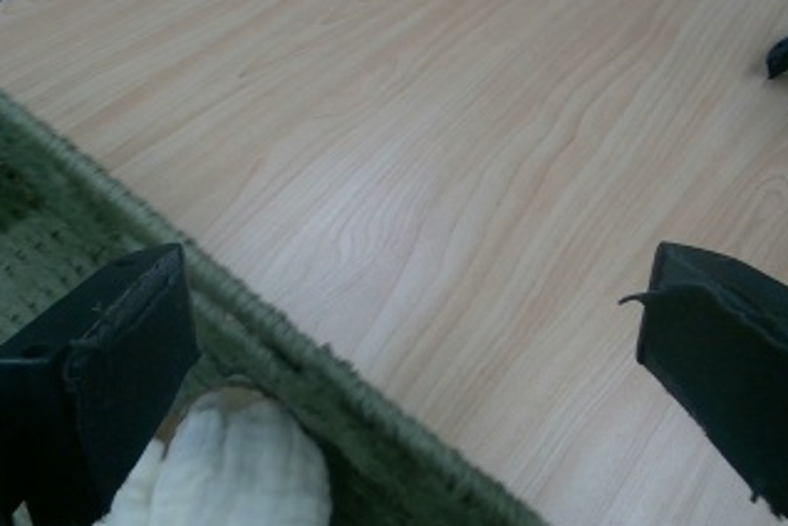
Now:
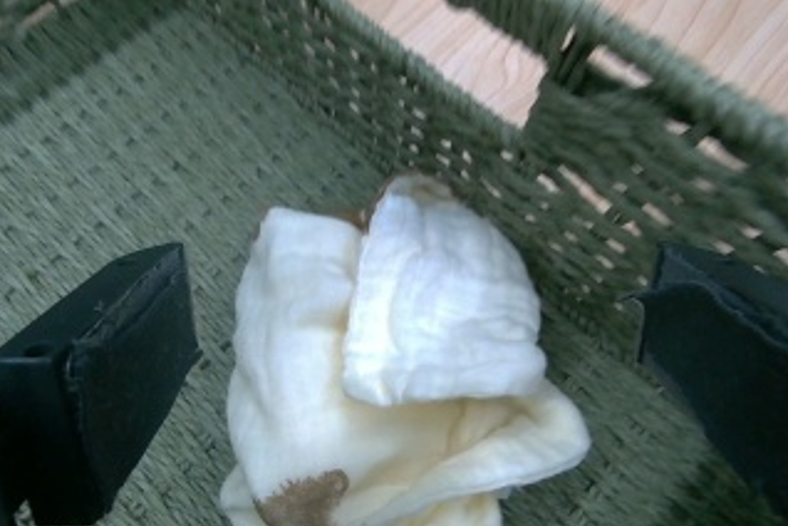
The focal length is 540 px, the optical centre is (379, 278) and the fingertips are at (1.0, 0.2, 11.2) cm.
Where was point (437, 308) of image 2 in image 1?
out of view
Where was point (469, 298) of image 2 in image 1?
[258, 516]
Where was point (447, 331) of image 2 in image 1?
out of view
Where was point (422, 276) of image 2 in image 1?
[213, 500]
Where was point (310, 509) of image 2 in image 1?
out of view
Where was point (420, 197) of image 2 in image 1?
[228, 403]
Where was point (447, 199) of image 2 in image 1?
[259, 400]
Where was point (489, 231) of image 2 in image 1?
[291, 435]
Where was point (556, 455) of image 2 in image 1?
out of view
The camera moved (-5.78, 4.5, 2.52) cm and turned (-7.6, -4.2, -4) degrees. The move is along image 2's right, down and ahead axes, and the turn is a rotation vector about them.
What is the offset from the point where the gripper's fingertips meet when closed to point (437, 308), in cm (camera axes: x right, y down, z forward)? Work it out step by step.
In image 1: out of view, so can't triangulate
Depth by eye ≈ 15.6 cm
Right of the camera = (x - centre x) · depth / focal length = (437 - 379) · 15.6 / 540 = 1.7 cm
Down from the camera = (y - centre y) · depth / focal length = (308 - 278) · 15.6 / 540 = 0.9 cm
From the fingertips = (right, down, depth) - fingertips = (1.7, 0.9, 15.6) - (1.0, 0.2, 11.2) = (0.7, 0.7, 4.4) cm
Between the fingers? no
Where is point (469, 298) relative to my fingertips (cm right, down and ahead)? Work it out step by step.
In image 1: (258, 516)
Lens distortion: small
With the camera's turn undone = (258, 516) rotated by (7.6, 4.2, 4) degrees = (291, 425)
Parallax in x = 291 - 469 = -178 px
Pixels from centre = 291 - 379 = -88 px
Depth = (focal length · move right - pixels from centre · move ahead) / parallax = (540 · (-5.78) - (-88) · 2.52) / (-178) = (-3121.2 - (-221.76)) / (-178) = -2899.44 / (-178) = 16.3 cm
Right of the camera = (x - centre x) · depth / focal length = (469 - 379) · 16.3 / 540 = 2.7 cm
Down from the camera = (y - centre y) · depth / focal length = (298 - 278) · 16.3 / 540 = 0.6 cm
From the fingertips = (right, down, depth) - fingertips = (2.7, 0.6, 16.3) - (1.0, 0.2, 11.2) = (1.7, 0.4, 5.1) cm
Between the fingers? no
